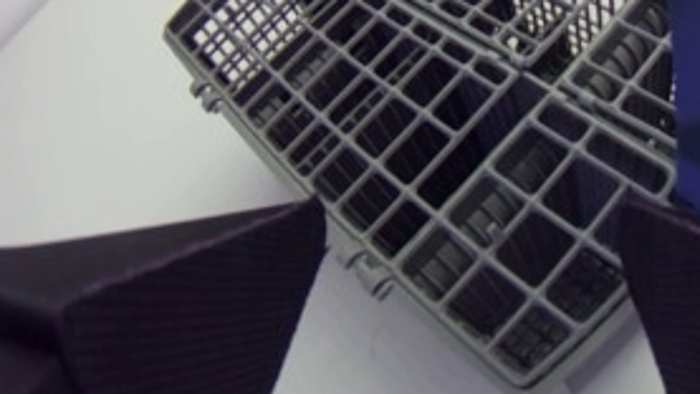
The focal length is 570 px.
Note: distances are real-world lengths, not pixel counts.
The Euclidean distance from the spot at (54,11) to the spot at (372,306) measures 50.9 cm.
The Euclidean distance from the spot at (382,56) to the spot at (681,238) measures 12.9 cm.
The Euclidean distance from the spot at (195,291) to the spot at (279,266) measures 2.2 cm.
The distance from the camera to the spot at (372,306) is 28.3 cm.
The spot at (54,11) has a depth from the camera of 56.3 cm.
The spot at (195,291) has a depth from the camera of 7.2 cm.
